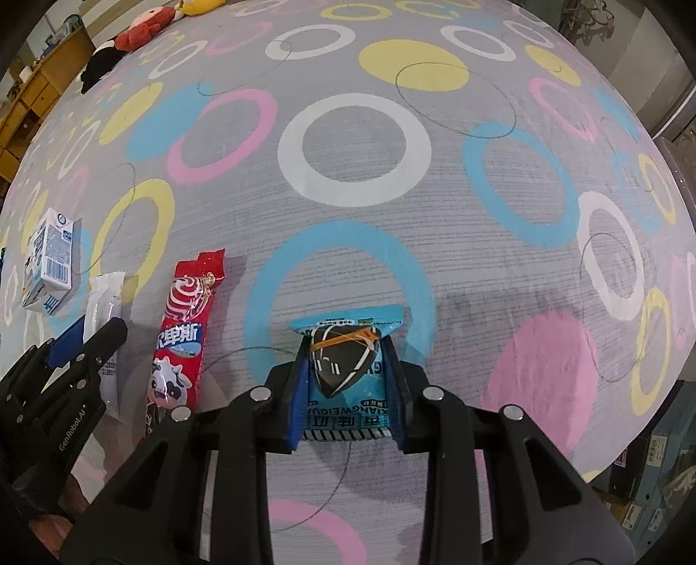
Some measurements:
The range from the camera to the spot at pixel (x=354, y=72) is 7.3 in.
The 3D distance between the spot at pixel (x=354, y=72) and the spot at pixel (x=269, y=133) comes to 4.0 in.
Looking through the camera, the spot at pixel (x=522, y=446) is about 1.8 in away.
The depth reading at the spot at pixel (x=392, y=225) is 5.7 in.
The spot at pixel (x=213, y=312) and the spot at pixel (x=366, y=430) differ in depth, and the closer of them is the spot at pixel (x=366, y=430).
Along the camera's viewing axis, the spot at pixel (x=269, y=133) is 6.6 in out.
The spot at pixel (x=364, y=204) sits 5.9 in from the camera.
